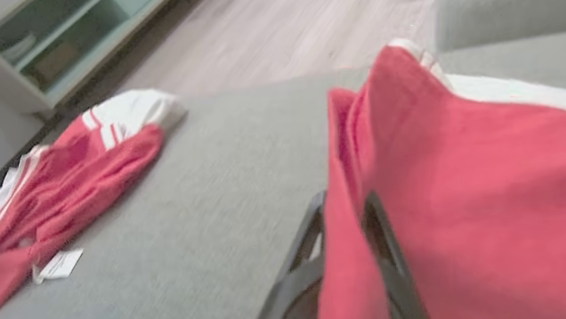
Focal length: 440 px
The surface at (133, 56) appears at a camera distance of 241 centimetres.
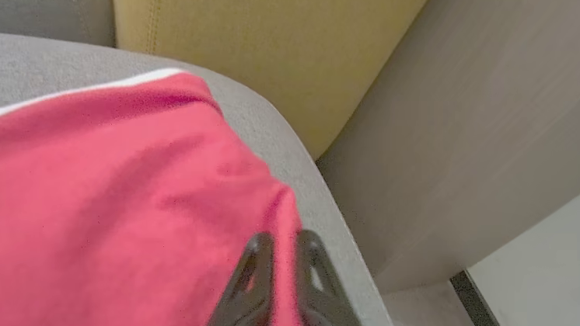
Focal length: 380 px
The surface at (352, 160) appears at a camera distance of 60 centimetres.
